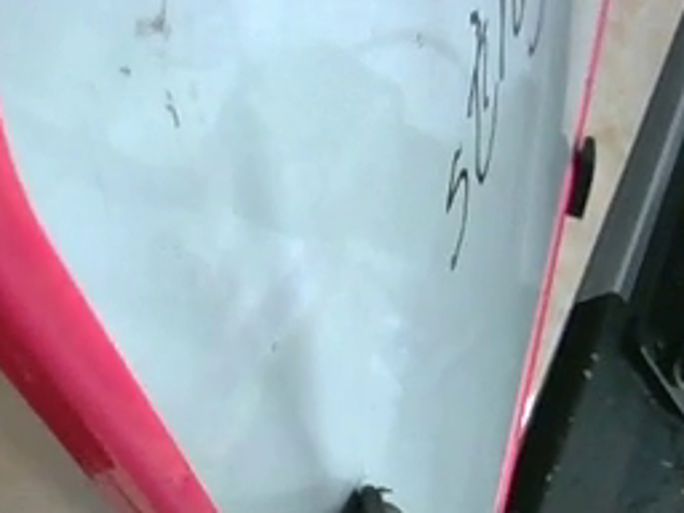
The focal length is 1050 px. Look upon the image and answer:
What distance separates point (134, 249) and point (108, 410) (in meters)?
0.019

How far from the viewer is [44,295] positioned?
90 millimetres

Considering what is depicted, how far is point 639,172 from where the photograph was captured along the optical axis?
0.519 meters

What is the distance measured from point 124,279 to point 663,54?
1.667ft

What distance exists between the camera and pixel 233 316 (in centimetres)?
12.6

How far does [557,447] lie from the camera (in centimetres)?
40.8

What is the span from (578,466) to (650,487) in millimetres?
52

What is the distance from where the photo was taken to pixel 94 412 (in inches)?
3.83

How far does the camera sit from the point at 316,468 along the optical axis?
0.142 m

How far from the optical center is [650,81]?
553 millimetres

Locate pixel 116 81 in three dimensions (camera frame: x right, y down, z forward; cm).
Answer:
(-2.3, -1.8, 10.7)

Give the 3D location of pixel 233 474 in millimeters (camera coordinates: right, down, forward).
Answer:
(-13, 26, 122)

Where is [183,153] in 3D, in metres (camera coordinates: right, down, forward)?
(-0.018, -0.011, 0.118)

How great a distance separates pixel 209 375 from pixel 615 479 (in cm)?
34.2

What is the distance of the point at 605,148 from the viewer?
0.500 meters

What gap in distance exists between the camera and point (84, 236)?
10.2 cm

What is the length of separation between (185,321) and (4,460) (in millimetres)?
138
